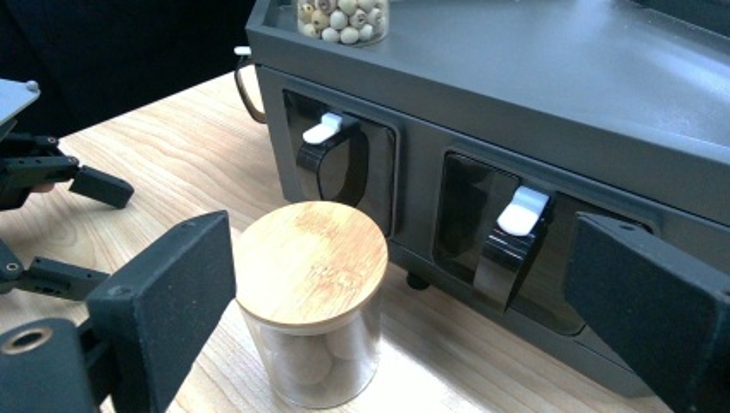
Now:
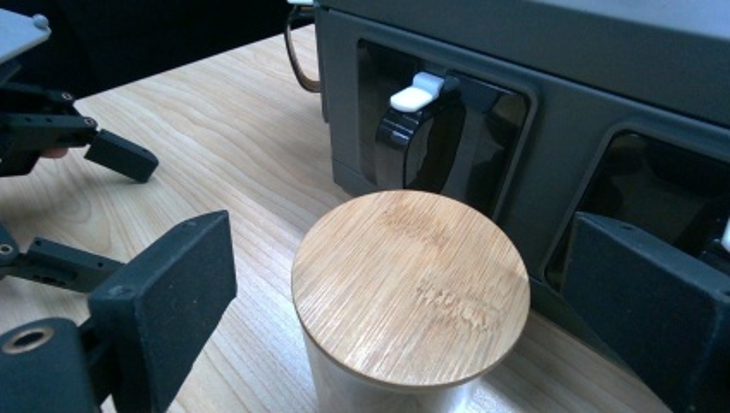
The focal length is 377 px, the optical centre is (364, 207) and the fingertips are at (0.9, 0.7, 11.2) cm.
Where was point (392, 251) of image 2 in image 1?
[298, 243]
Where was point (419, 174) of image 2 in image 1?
[341, 188]
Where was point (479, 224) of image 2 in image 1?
[361, 221]
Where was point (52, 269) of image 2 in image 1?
[50, 281]
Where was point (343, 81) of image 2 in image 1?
[277, 120]
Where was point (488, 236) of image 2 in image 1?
[366, 229]
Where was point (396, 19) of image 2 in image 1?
[306, 74]
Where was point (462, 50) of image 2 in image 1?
[350, 97]
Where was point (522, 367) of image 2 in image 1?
[423, 335]
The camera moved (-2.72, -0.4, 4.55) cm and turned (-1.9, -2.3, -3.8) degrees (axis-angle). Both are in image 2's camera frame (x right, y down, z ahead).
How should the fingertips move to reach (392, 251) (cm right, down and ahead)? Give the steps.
In image 1: (298, 243)
Lens distortion: small
Without the rotation = (298, 243) rotated by (1.9, 2.3, 3.8) degrees = (312, 226)
Parallax in x = 312 - 392 = -80 px
Pixels from centre = 312 - 364 = -52 px
Depth = (focal length · move right - pixels from centre · move ahead) / parallax = (377 · (-2.72) - (-52) · 4.55) / (-80) = (-1025.44 - (-236.6)) / (-80) = -788.84 / (-80) = 9.9 cm
Right of the camera = (x - centre x) · depth / focal length = (392 - 364) · 9.9 / 377 = 0.7 cm
Down from the camera = (y - centre y) · depth / focal length = (251 - 207) · 9.9 / 377 = 1.2 cm
Offset = (right, down, depth) - fingertips = (0.7, 1.2, 9.9) - (0.9, 0.7, 11.2) = (-0.2, 0.5, -1.3) cm
Would closing now pinch that exact spot? yes
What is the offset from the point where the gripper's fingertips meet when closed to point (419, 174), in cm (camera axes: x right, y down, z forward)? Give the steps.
In image 1: (341, 188)
Lens distortion: small
Without the rotation = (341, 188) rotated by (1.9, 2.3, 3.8) degrees = (358, 175)
Parallax in x = 358 - 419 = -61 px
Pixels from centre = 358 - 364 = -6 px
Depth = (focal length · move right - pixels from centre · move ahead) / parallax = (377 · (-2.72) - (-6) · 4.55) / (-61) = (-1025.44 - (-27.3)) / (-61) = -998.14 / (-61) = 16.4 cm
Right of the camera = (x - centre x) · depth / focal length = (419 - 364) · 16.4 / 377 = 2.4 cm
Down from the camera = (y - centre y) · depth / focal length = (174 - 207) · 16.4 / 377 = -1.4 cm
Offset = (right, down, depth) - fingertips = (2.4, -1.4, 16.4) - (0.9, 0.7, 11.2) = (1.5, -2.1, 5.2) cm
Would closing now pinch that exact spot? no
